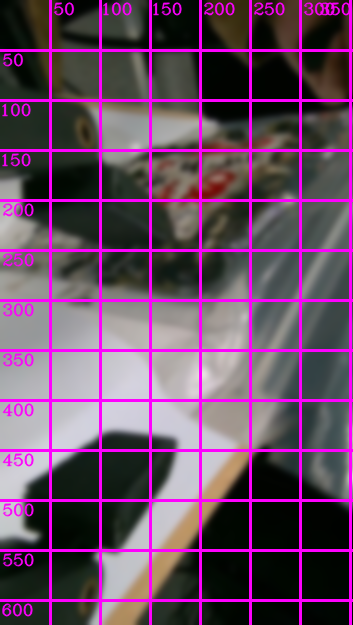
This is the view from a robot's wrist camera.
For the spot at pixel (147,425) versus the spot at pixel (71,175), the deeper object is the spot at pixel (147,425).
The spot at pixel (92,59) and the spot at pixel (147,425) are 122.8 cm apart.
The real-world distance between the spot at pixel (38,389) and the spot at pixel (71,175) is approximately 25.4 cm.
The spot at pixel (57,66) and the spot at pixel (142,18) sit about 114.6 cm from each other.
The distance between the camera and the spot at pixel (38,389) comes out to 28.1 cm.
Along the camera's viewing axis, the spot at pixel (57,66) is 40.7 cm out.
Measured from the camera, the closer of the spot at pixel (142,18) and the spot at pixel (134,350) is the spot at pixel (134,350).
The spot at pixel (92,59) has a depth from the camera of 107.1 cm.
